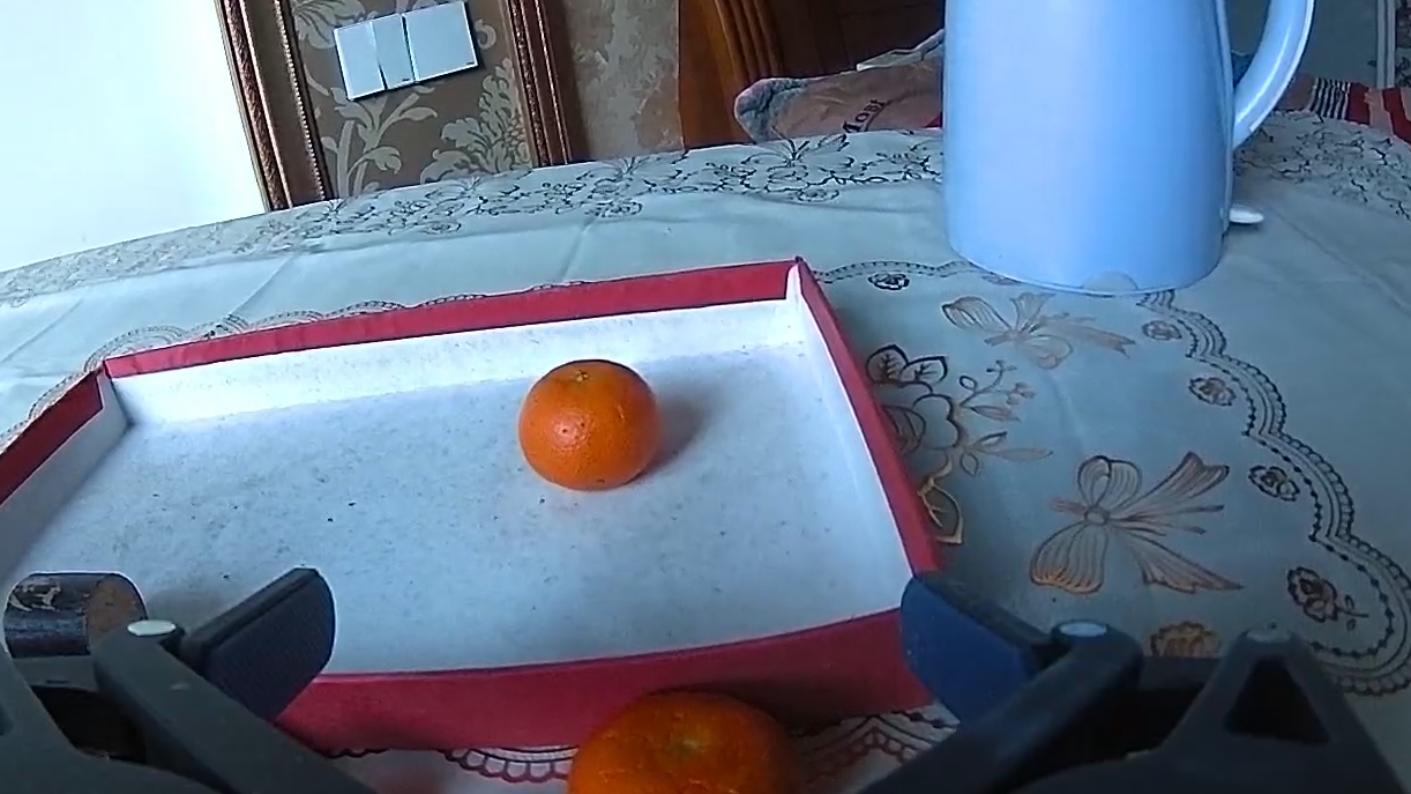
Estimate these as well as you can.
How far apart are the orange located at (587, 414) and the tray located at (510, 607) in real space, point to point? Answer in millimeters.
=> 61
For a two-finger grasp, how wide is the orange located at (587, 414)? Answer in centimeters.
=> 4.3
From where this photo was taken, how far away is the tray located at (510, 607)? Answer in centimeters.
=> 22.6
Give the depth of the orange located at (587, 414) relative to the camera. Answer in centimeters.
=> 25.4
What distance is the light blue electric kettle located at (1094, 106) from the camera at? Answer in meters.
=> 0.315
